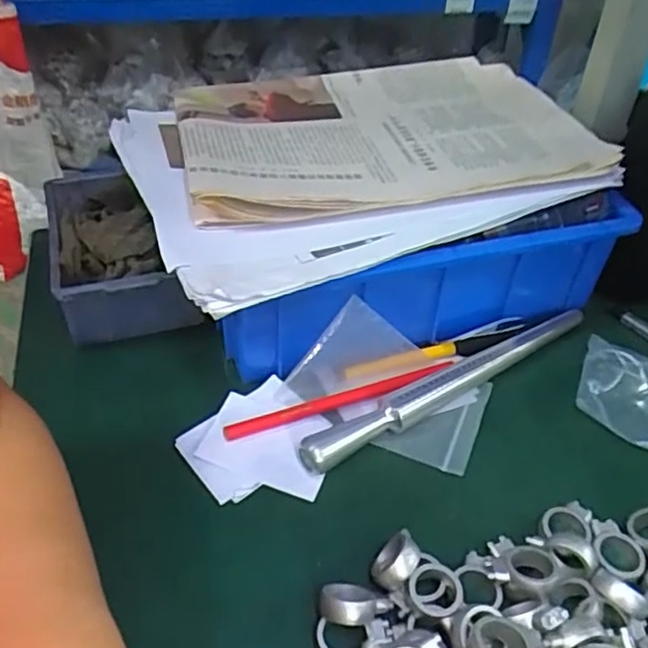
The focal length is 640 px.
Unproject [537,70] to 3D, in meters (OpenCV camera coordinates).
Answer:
(0.527, -0.628, 1.582)

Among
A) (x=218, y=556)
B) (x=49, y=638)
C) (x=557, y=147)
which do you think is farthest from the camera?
(x=557, y=147)

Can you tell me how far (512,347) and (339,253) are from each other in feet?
0.461

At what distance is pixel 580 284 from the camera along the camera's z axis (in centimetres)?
45.4

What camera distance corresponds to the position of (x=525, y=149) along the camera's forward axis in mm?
425

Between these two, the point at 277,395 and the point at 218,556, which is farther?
the point at 277,395

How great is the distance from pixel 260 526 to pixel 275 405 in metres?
0.077

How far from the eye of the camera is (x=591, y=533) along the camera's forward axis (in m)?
0.336

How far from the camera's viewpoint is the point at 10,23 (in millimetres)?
1914

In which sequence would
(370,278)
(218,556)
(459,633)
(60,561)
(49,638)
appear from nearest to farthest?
(49,638) → (60,561) → (459,633) → (218,556) → (370,278)

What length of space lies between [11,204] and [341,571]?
184.1 centimetres

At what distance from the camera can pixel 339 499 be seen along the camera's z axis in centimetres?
36.2

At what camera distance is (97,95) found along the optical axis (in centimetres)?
266.0

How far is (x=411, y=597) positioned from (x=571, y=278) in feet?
0.821

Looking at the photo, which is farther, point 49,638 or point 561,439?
point 561,439

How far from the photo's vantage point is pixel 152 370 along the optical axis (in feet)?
1.439

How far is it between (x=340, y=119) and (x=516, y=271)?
0.174m

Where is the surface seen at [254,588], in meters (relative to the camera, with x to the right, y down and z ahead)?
(-0.034, 0.130, 0.315)

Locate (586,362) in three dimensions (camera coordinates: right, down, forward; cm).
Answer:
(17.4, 2.6, 42.4)

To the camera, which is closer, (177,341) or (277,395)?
(277,395)

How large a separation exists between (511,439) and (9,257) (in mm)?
1833

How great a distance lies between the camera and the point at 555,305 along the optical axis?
457 millimetres

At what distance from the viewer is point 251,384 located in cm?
41.0
